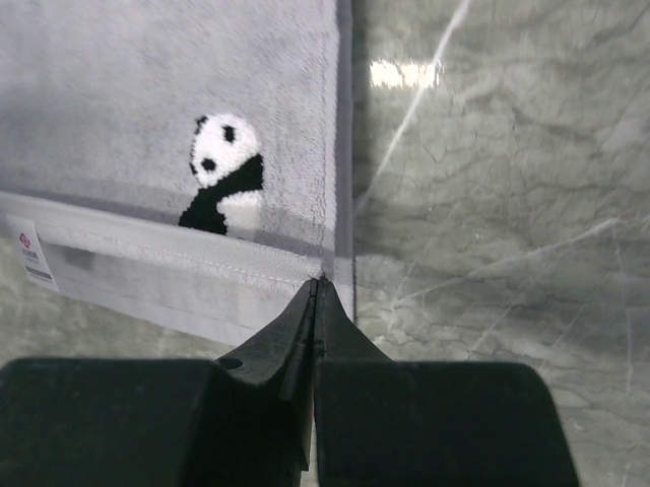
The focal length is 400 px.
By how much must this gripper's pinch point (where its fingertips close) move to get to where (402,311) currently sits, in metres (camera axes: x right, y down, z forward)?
(0.037, 0.014, 0.034)

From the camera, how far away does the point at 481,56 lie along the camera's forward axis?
0.468 feet

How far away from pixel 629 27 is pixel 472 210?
0.07 metres

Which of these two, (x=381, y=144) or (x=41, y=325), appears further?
(x=41, y=325)

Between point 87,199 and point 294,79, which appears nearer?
point 294,79

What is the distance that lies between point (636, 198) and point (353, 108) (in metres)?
0.11

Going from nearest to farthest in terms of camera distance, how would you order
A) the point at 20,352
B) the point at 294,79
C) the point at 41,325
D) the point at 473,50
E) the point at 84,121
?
1. the point at 473,50
2. the point at 294,79
3. the point at 84,121
4. the point at 41,325
5. the point at 20,352

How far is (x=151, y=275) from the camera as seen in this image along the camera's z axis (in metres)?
0.24

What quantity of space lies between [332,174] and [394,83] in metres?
0.04

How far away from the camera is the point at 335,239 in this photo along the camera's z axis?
0.18 metres

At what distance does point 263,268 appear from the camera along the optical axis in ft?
0.59

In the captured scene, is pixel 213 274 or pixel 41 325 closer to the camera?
pixel 213 274

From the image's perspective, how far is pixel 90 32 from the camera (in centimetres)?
20.6

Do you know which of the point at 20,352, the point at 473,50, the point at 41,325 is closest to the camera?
the point at 473,50

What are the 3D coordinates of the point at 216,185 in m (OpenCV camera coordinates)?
(-0.057, -0.028, 0.196)

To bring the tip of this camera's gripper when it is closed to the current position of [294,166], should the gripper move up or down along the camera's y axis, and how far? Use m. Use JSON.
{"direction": "up", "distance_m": 0.051}

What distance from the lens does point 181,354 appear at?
25.8 cm

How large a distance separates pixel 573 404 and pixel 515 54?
13.9cm

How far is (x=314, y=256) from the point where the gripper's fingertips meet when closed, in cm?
3.4

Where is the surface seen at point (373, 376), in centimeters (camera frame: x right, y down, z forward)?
(0.3, 1.1, 3.3)

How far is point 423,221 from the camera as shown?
168 millimetres

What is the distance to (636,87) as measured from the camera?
0.13m

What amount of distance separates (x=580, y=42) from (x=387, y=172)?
7.9 centimetres

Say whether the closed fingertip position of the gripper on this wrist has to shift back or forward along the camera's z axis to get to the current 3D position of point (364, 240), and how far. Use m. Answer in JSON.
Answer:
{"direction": "forward", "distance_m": 0.032}

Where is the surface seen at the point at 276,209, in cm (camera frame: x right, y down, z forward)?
(-2.6, -1.5, 18.5)

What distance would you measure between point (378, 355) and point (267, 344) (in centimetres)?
2.4

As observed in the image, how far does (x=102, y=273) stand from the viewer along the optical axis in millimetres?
255
